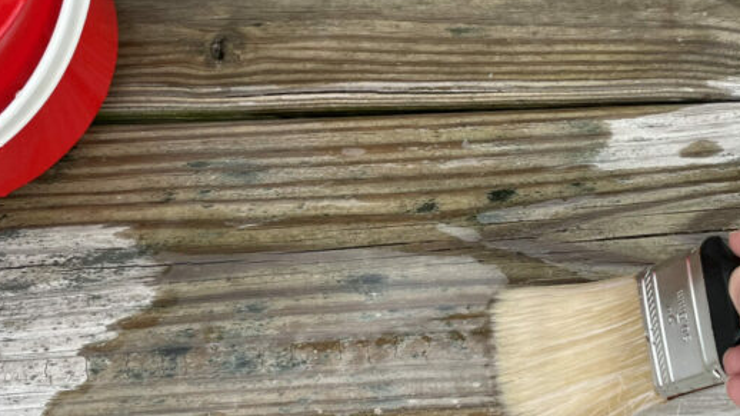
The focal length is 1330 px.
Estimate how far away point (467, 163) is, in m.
0.559
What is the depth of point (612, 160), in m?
0.559
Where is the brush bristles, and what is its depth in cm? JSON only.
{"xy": [572, 359], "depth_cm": 52.1}
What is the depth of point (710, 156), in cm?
55.8
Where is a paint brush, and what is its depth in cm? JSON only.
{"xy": [697, 316], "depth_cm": 48.4}
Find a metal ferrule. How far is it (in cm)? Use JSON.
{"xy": [679, 326], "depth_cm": 49.5}
